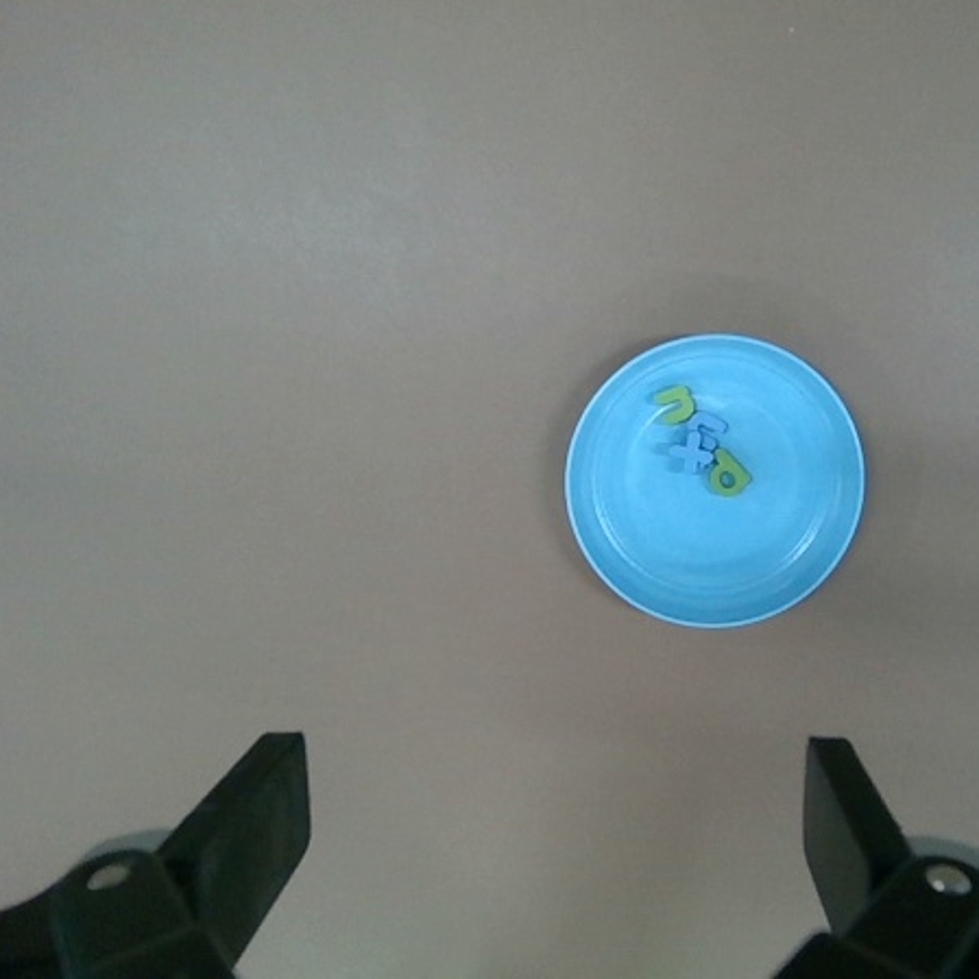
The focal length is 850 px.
[request] The blue plate width?
Options: 35.2 cm | 19.8 cm
[reply] 19.8 cm
